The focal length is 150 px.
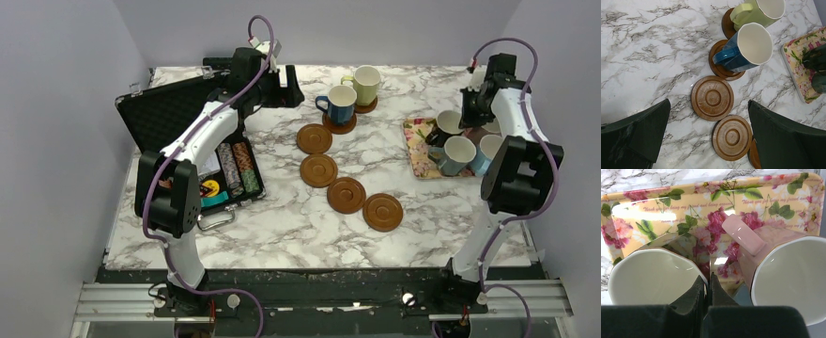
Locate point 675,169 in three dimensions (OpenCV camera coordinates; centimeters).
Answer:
(-4.9, -10.9, 20.1)

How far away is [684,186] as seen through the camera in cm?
19.3

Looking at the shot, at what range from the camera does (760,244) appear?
12.3cm

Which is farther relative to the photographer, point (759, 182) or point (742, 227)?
point (759, 182)

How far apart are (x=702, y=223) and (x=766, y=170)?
0.109m

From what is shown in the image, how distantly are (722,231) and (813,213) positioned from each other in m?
0.127

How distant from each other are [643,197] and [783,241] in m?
0.184

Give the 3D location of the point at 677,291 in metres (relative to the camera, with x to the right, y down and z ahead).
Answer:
(-0.042, 0.044, 0.179)

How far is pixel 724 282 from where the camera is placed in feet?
0.809

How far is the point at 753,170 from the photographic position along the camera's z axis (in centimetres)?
20.1

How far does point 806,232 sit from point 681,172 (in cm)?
19.5

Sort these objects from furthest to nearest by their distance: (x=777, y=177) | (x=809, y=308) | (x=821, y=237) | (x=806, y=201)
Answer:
(x=806, y=201) > (x=777, y=177) > (x=809, y=308) > (x=821, y=237)

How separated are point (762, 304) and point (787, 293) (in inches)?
1.77

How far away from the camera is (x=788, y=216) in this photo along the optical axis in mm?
215

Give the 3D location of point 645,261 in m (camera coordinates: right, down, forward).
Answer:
(-0.065, 0.008, 0.147)

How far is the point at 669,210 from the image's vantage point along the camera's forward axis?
213 mm

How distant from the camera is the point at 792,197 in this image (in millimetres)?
208

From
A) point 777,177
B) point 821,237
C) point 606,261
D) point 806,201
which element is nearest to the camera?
point 821,237

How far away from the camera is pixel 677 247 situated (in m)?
0.146

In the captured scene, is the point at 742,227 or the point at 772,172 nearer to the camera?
the point at 742,227

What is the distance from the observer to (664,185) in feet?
0.679

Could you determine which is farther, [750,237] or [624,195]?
[624,195]

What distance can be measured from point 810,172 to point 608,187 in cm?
26.9
